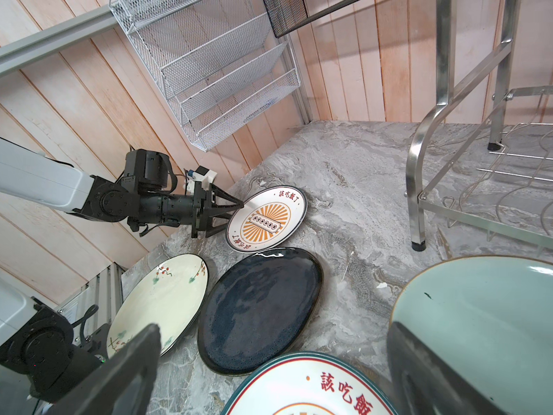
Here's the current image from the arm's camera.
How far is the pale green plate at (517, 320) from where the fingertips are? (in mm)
approx. 260 mm

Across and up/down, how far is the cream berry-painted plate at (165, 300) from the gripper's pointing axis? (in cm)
left 21.0 cm and down 25.7 cm

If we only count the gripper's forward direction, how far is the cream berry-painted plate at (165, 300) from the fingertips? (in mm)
approx. 252 mm

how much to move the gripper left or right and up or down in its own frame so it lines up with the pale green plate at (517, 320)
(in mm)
right 224 mm and down 98 mm

